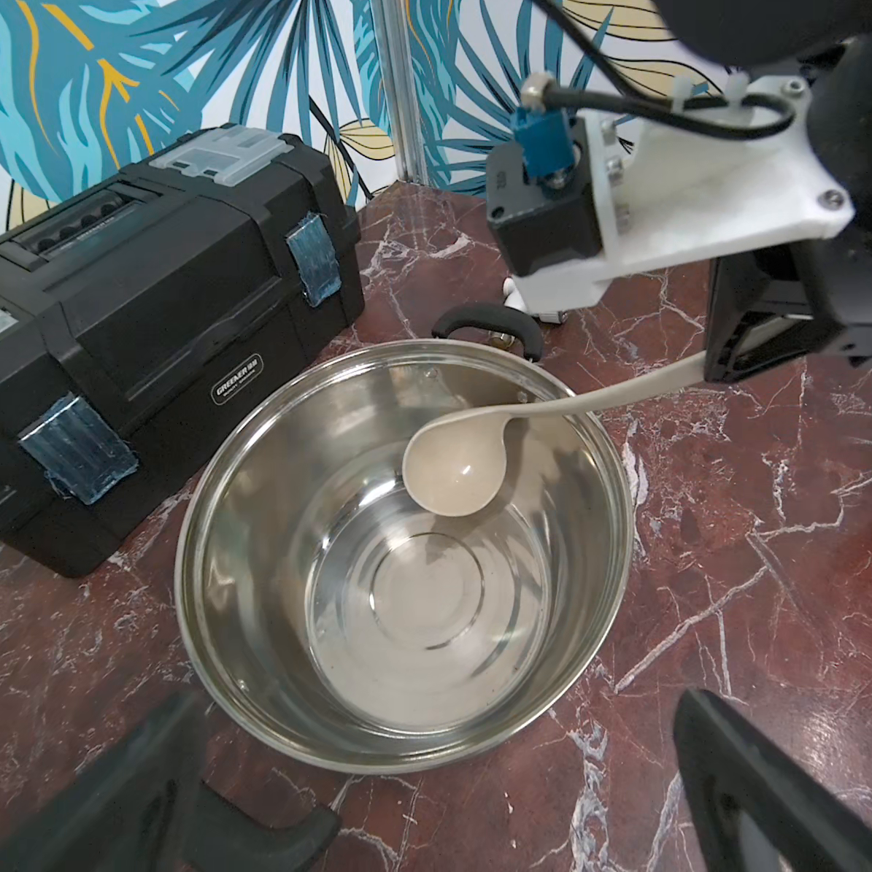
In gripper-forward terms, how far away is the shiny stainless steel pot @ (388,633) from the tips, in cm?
19.6 cm
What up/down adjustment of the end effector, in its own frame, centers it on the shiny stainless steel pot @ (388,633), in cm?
19.7 cm down
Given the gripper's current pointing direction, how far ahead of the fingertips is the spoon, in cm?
27.3 cm
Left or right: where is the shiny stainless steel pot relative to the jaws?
left
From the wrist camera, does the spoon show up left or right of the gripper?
right
